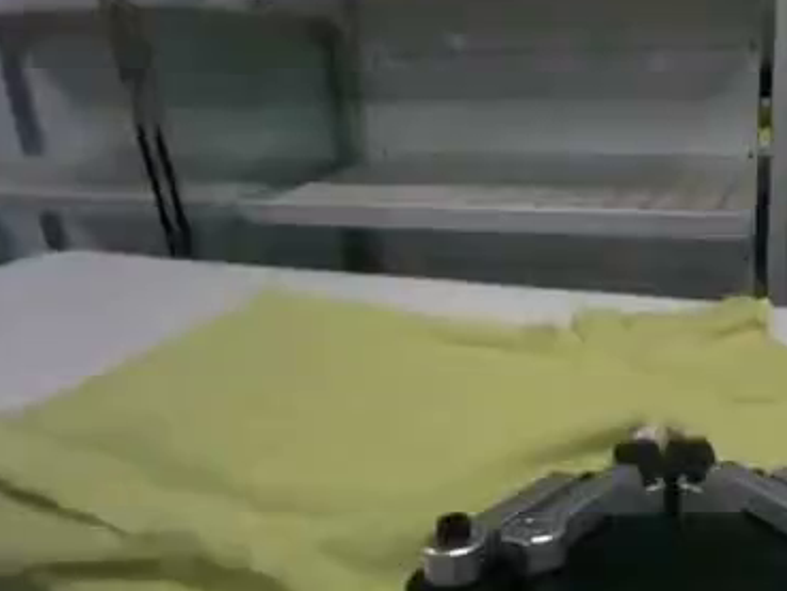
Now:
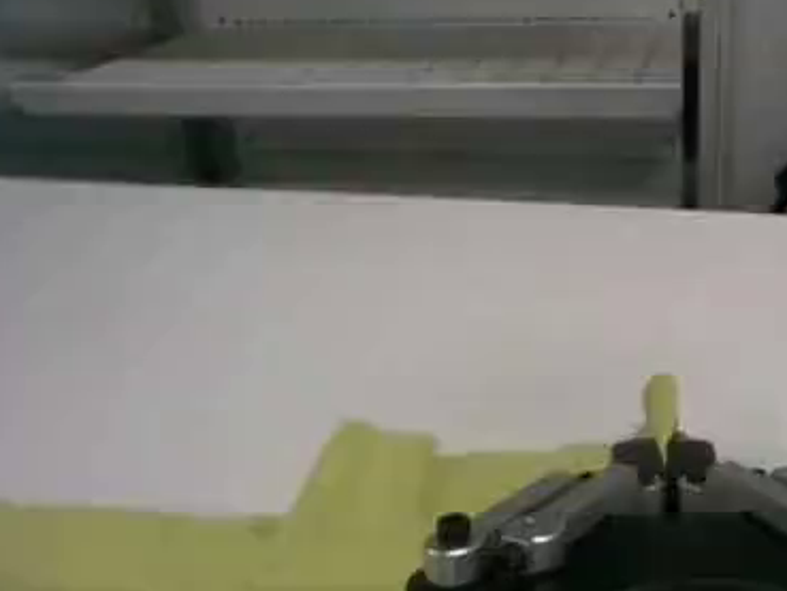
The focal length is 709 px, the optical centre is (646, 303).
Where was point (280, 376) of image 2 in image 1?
[496, 389]
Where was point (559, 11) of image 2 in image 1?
[658, 150]
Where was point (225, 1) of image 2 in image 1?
[391, 137]
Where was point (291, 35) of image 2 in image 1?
[441, 165]
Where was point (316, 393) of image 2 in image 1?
[520, 398]
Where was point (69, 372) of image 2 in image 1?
[371, 382]
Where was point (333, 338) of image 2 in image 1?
[524, 371]
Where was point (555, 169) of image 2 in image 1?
[647, 279]
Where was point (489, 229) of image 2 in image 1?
[616, 312]
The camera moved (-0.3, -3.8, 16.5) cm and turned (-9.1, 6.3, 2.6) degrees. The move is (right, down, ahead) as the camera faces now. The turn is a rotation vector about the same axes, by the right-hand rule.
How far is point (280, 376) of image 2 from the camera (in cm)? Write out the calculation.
In image 1: (496, 389)
Lens distortion: small
Without the rotation = (496, 389) rotated by (9.1, -6.3, -2.6) degrees = (415, 285)
Disparity in x = 415 - 280 = 135 px
Pixels from centre = 415 - 646 = -231 px
Depth = (focal length * move right - pixels from centre * move ahead) / disparity = (709 * (-0.3) - (-231) * 16.5) / 135 = (-212.7 - (-3811.5)) / 135 = 3598.8 / 135 = 26.7 cm
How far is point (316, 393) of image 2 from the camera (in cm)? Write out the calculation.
In image 1: (520, 398)
Lens distortion: small
Without the rotation = (520, 398) rotated by (9.1, -6.3, -2.6) degrees = (441, 293)
Disparity in x = 441 - 316 = 125 px
Pixels from centre = 441 - 646 = -205 px
Depth = (focal length * move right - pixels from centre * move ahead) / disparity = (709 * (-0.3) - (-205) * 16.5) / 125 = (-212.7 - (-3382.5)) / 125 = 3169.8 / 125 = 25.4 cm
